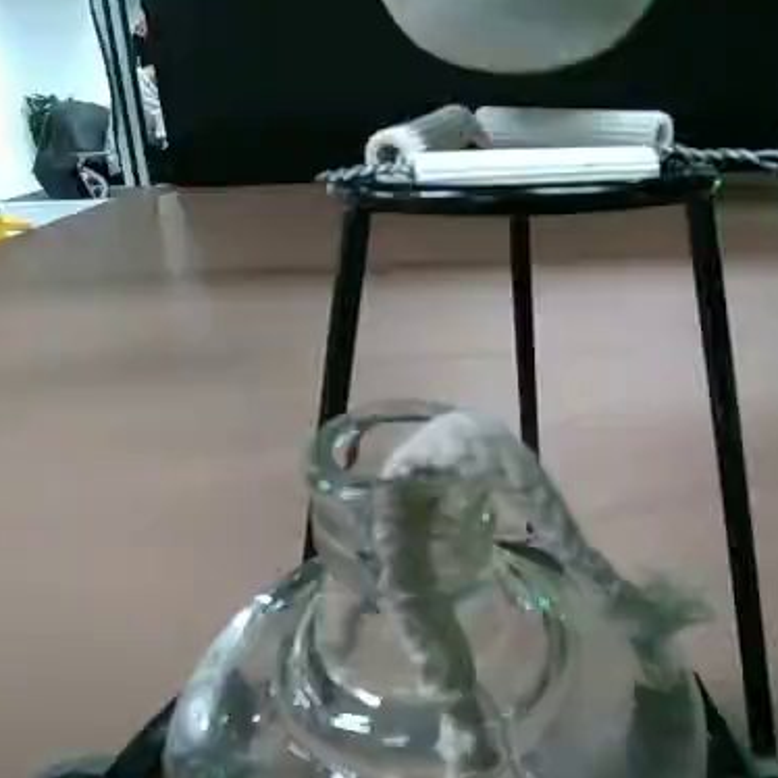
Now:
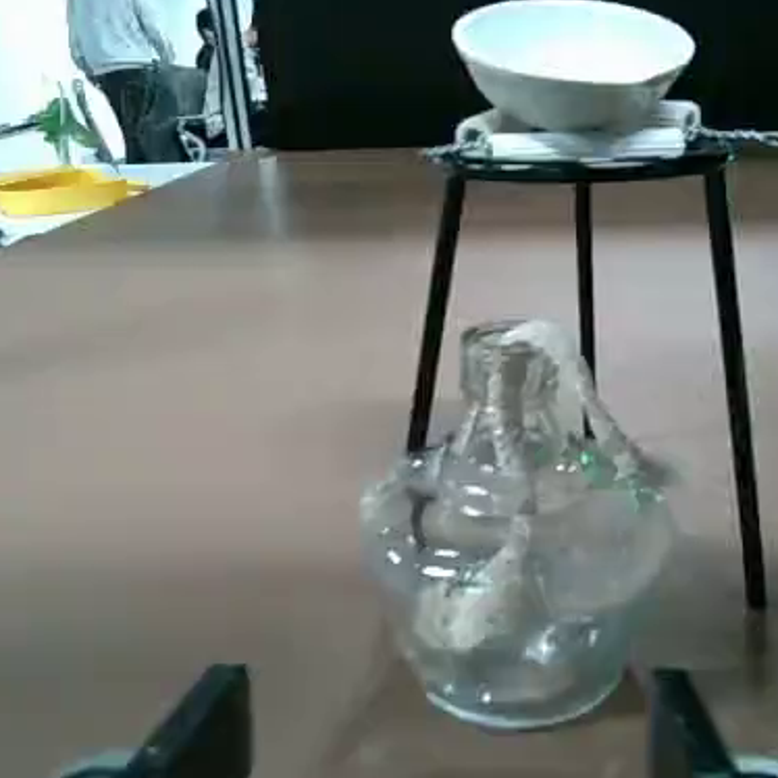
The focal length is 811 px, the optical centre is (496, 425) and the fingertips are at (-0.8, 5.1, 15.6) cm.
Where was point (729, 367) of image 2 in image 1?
[722, 451]
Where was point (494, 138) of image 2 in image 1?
[417, 158]
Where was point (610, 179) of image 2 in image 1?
[556, 211]
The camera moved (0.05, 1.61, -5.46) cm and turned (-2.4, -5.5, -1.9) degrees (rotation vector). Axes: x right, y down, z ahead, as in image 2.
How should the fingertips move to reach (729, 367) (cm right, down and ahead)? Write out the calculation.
Same point in image 1: (722, 451)
Lens distortion: small
With the camera's turn undone = (722, 451) rotated by (2.4, 5.5, 1.9) degrees = (808, 426)
Disparity in x = 808 − 729 = 79 px
Pixels from centre = 808 − 496 = 312 px
Depth = (focal length × move right − pixels from centre × move ahead) ÷ disparity = (811 × 0.05 − 312 × (-5.46)) ÷ 79 = (40.55 − (-1703.52)) ÷ 79 = 1744.07 ÷ 79 = 22.1 cm
Right of the camera = (x − centre x) × depth ÷ focal length = (729 − 496) × 22.1 ÷ 811 = 6.3 cm
Down from the camera = (y − centre y) × depth ÷ focal length = (367 − 425) × 22.1 ÷ 811 = -1.6 cm
From the fingertips = (right, down, depth) − fingertips = (6.3, -1.6, 22.1) − (-0.8, 5.1, 15.6) = (7.1, -6.7, 6.5) cm
Between the fingers? no
